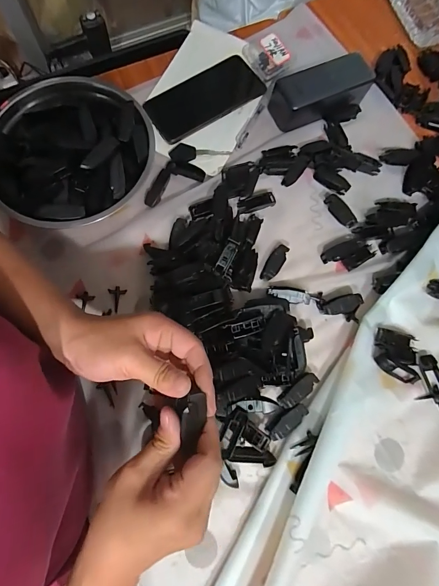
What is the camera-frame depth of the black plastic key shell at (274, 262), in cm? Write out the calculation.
Edge pixels: (285, 244), (263, 280)
Actual size across the view ~ 5.2 cm
Size in pixels = sqrt((285 - 263)**2 + (280 - 244)**2) = 42 px
Focal length ~ 320 px
Depth = focal length * actual size / size in pixels = 320 * 5.2 / 42 = 39.6 cm
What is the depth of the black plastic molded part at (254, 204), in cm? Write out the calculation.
Edge pixels: (237, 209), (274, 195)
Actual size across the view ~ 5.2 cm
Size in pixels = sqrt((274 - 237)**2 + (209 - 195)**2) = 40 px
Depth = focal length * actual size / size in pixels = 320 * 5.2 / 40 = 41.6 cm
